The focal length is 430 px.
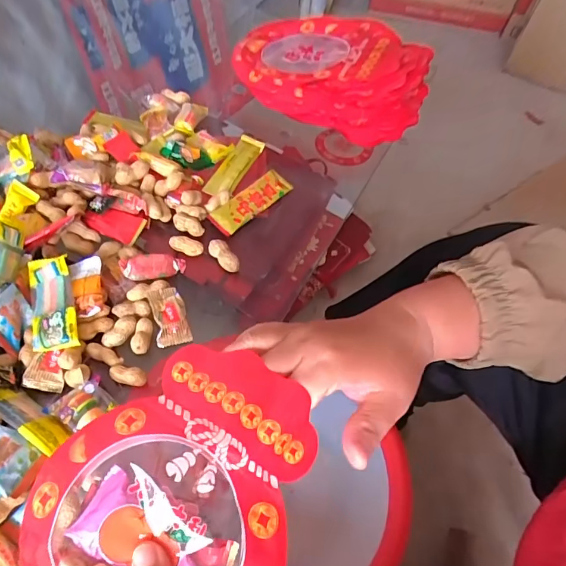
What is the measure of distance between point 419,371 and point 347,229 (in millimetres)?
761

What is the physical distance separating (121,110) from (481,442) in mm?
1125

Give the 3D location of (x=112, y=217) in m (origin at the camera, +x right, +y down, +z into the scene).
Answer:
(-0.176, -0.067, 0.434)

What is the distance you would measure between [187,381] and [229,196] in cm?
25.1

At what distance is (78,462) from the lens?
24.2cm

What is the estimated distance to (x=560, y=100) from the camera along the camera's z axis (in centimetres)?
135.1

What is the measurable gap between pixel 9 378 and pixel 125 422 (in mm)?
140

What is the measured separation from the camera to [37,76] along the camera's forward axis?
94.5 cm

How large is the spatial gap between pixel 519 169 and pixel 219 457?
4.192ft

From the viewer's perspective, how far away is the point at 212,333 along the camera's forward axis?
94.8 cm

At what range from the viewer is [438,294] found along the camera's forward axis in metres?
0.350

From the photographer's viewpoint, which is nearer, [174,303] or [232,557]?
[232,557]

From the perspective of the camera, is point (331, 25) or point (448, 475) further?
point (448, 475)

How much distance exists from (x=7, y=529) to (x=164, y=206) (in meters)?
0.321

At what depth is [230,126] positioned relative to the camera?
1065 mm

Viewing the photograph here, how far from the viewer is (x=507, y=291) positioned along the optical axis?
337 mm

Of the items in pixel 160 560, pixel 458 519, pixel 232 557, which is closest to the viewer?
pixel 160 560

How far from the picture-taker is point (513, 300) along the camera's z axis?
33.2 centimetres

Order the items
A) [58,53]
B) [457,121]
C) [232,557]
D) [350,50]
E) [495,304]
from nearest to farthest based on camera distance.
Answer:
[232,557] → [495,304] → [350,50] → [58,53] → [457,121]

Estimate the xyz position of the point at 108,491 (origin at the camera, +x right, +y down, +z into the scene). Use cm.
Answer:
(-10.2, 12.3, 23.6)

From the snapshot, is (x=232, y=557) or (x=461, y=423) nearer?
(x=232, y=557)

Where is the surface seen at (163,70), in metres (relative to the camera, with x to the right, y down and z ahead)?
(-0.344, -0.596, 1.245)

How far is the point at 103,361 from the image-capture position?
0.356 meters
